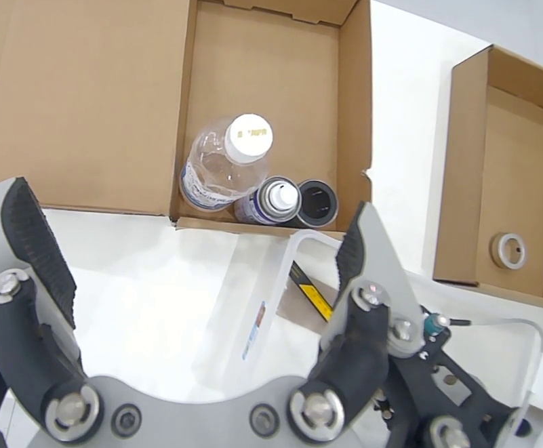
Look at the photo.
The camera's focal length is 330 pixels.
**Looking at this photo, is the spot at (62, 31) or the spot at (208, 7) farther from where the picture was taken? Format: JSON**
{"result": "spot at (208, 7)"}

**How much greater is the camera distance to the black can at (317, 201) than to the spray can at (274, 194)? (Unit: inches) Format: JSON**
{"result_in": 2.3}

**How far is the spot at (163, 308) from me, looking through this camera? (Unit: inches) Format: JSON**
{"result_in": 14.2}

**Give me the depth of the spot at (345, 19). (Unit: inches) Format: JSON**
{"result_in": 17.0}

**Range to the spot at (61, 25)? (Unit: inches) Format: JSON**
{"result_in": 11.9}

**What is the true 3D distance from the spray can at (274, 194) to the spot at (350, 177)? (Unit: inches) Format: JSON**
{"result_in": 6.2}

**I need to know: is the spot at (437, 326) nearer the camera than the spot at (350, 177) is? Format: JSON**
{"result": true}

